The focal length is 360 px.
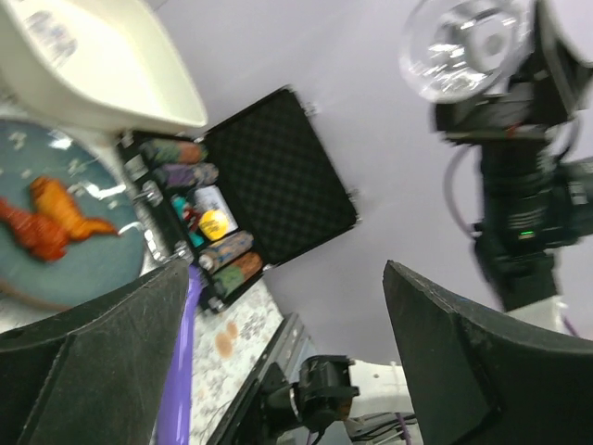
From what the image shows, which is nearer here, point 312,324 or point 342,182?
point 342,182

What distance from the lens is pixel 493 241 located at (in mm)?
363

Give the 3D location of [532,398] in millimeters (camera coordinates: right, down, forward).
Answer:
(41, 29, 60)

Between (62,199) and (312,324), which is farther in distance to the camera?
(312,324)

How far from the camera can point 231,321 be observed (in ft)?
1.949

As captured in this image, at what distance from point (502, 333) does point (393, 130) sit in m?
0.668

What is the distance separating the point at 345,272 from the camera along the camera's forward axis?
2.548 ft

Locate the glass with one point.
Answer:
(463,45)

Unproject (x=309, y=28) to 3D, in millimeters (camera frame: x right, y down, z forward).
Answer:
(39, -388, 710)

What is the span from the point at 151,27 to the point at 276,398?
69.0cm

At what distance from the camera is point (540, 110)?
10.43 inches

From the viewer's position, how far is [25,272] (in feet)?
1.037

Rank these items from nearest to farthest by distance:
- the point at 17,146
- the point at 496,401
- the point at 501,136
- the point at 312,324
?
the point at 496,401, the point at 501,136, the point at 17,146, the point at 312,324

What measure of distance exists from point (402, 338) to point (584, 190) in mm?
298

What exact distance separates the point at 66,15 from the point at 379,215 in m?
0.637

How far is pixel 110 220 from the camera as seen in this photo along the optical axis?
43.6 centimetres

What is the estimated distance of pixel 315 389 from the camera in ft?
1.617

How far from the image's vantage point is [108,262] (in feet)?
1.321
